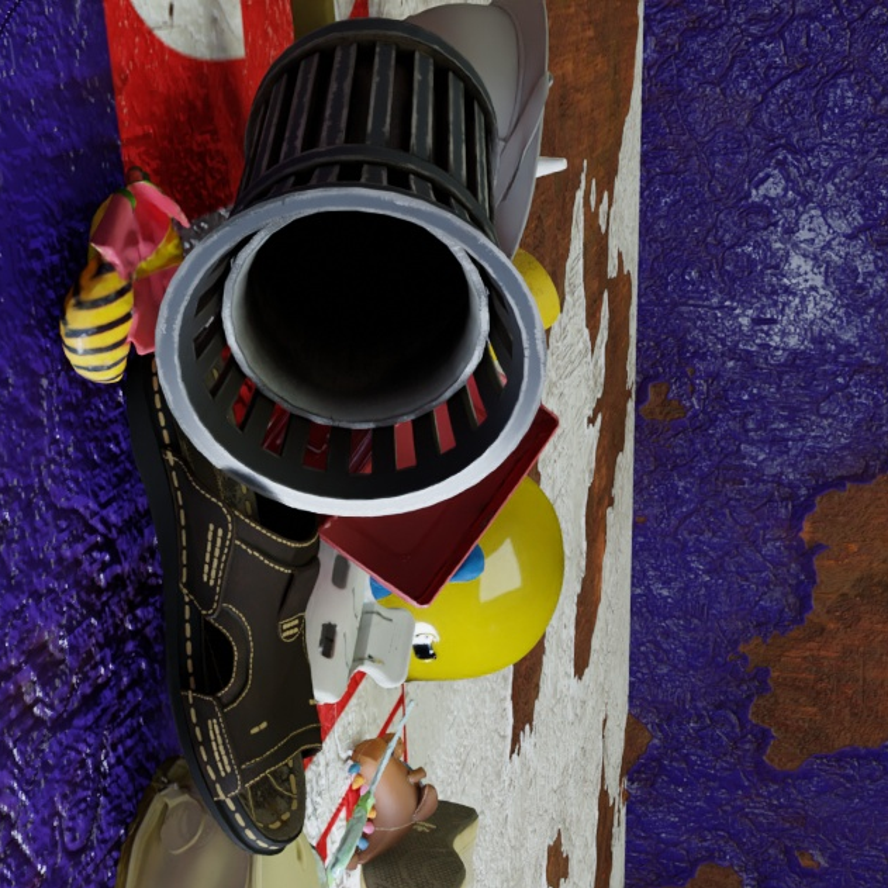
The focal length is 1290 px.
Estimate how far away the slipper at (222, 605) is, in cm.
63.9
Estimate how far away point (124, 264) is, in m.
0.570
